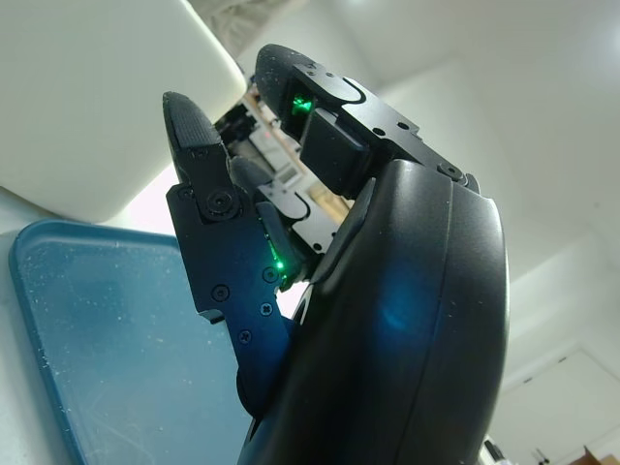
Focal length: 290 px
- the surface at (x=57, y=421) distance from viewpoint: 5.5 inches
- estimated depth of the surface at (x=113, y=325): 7.5 inches
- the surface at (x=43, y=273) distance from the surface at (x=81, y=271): 0.9 inches
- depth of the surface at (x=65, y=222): 7.8 inches
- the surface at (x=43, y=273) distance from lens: 6.8 inches
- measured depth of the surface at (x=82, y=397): 6.0 inches
